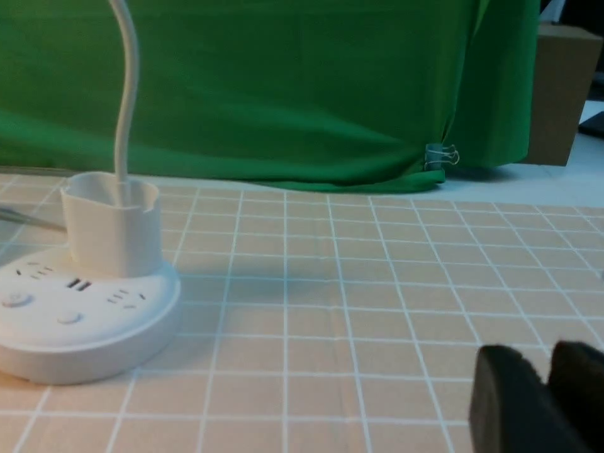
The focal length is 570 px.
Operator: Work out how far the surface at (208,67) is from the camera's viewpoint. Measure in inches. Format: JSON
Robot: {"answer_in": 24.4}
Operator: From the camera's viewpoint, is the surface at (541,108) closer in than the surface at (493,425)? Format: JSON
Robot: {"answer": false}
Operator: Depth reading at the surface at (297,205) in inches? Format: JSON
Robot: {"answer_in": 24.3}
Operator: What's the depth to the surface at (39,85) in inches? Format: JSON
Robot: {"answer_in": 24.7}
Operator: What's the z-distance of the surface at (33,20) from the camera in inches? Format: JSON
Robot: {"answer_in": 23.5}
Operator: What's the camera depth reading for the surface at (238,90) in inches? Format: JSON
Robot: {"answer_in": 24.8}
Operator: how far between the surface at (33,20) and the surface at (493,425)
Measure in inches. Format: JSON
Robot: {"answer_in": 25.0}
